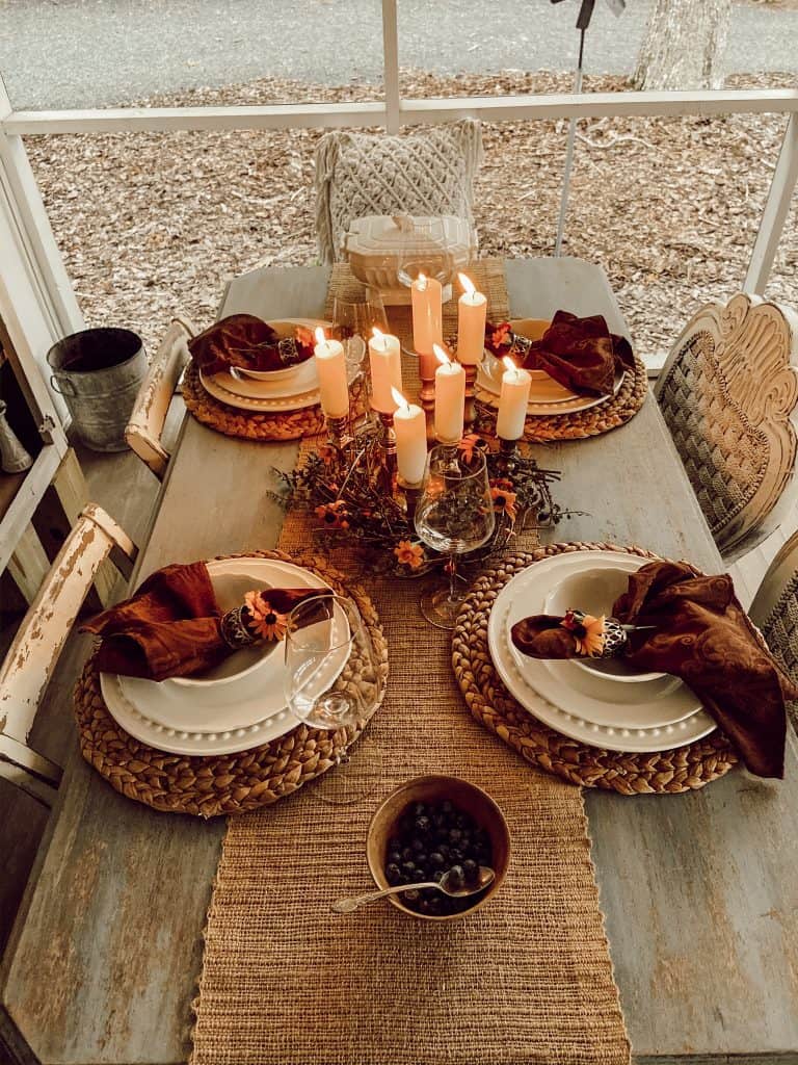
Question: the stemmed glass at 333,671 how wide
Reply in plain English.
Answer: About 11 centimetres across.

Question: Give your best guess for how wide the woven water hyacinth placemat at 228,769 is. Reply in plain English.
Answer: Best guess: 33 centimetres.

Question: how long is the macrame chair back cover at 394,178
Reply in plain English.
Answer: About 38 centimetres, I think.

Question: 40 centimetres: is the beaded rim plate at 213,705 wider than that?
Answer: No.

Question: I'm curious how wide the folded napkin at 185,624 is. Reply in plain English.
Answer: It's about 13 centimetres across.

Question: Compute the real length of the silver spoon. Reply in plain English.
Answer: 16 centimetres.

